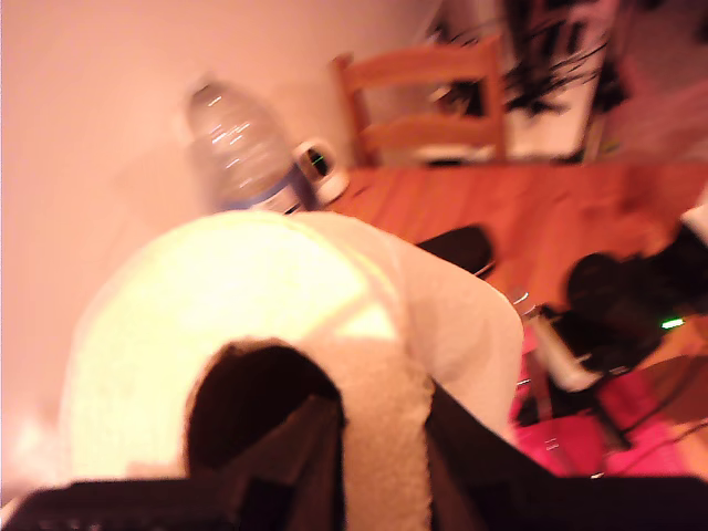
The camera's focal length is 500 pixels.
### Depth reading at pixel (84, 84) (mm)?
654

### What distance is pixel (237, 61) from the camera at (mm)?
869

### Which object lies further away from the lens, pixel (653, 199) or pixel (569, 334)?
pixel (653, 199)

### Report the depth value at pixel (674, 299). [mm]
431

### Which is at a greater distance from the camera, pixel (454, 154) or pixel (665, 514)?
pixel (454, 154)

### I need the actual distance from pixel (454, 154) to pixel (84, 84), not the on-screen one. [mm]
815

